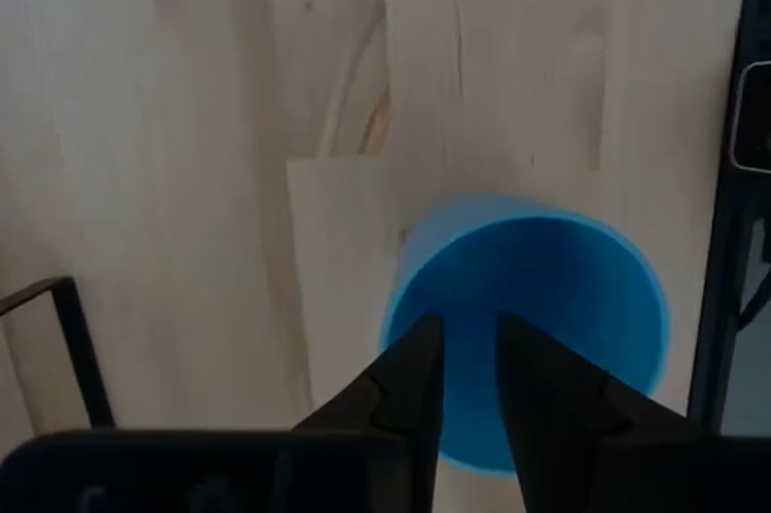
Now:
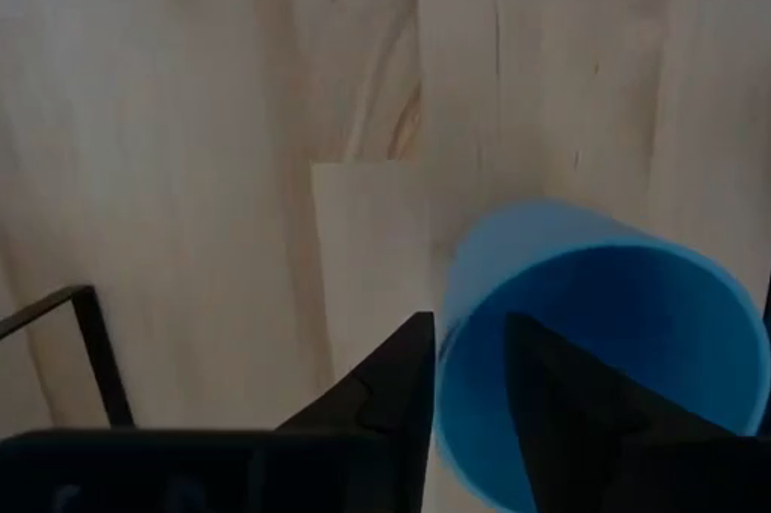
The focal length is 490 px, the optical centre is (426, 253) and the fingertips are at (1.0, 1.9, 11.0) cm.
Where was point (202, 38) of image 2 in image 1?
[186, 41]
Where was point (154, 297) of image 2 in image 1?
[134, 290]
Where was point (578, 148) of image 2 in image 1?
[533, 150]
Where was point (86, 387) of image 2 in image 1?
[65, 379]
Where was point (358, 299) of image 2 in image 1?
[329, 288]
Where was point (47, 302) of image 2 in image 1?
[25, 293]
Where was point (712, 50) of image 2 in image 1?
[650, 60]
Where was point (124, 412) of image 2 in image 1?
[103, 405]
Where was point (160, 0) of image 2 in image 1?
[147, 4]
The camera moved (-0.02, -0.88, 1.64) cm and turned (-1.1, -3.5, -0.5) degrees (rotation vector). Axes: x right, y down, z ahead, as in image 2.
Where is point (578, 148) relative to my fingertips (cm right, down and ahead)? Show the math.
Same point in image 1: (533, 150)
Lens distortion: small
With the camera's turn undone = (533, 150) rotated by (1.1, 3.5, 0.5) degrees = (566, 140)
Parallax in x = 566 - 578 = -12 px
Pixels from centre = 566 - 426 = 140 px
Depth = (focal length × move right - pixels from centre × move ahead) / parallax = (490 × (-0.02) - 140 × 1.64) / (-12) = (-9.8 - 229.6) / (-12) = -239.4 / (-12) = 19.9 cm
Right of the camera = (x - centre x) × depth / focal length = (578 - 426) × 19.9 / 490 = 6.2 cm
Down from the camera = (y - centre y) × depth / focal length = (148 - 253) × 19.9 / 490 = -4.3 cm
From the fingertips = (right, down, depth) - fingertips = (6.2, -4.3, 19.9) - (1.0, 1.9, 11.0) = (5.2, -6.2, 8.9) cm
Between the fingers? no
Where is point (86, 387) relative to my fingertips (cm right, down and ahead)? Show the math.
Same point in image 1: (65, 379)
Lens distortion: small
With the camera's turn undone = (65, 379) rotated by (1.1, 3.5, 0.5) degrees = (110, 361)
Parallax in y = 361 - 387 = -26 px
Pixels from centre = 361 - 253 = 108 px
Depth = (focal length × move down - pixels from centre × move ahead) / parallax = (490 × (-0.88) - 108 × 1.64) / (-26) = (-431.2 - 177.12) / (-26) = -608.32 / (-26) = 23.4 cm
Right of the camera ≈ -16.4 cm
Down from the camera ≈ 6.4 cm
From the fingertips = (right, down, depth) - fingertips = (-16.4, 6.4, 23.4) - (1.0, 1.9, 11.0) = (-17.4, 4.5, 12.4) cm
Between the fingers? no
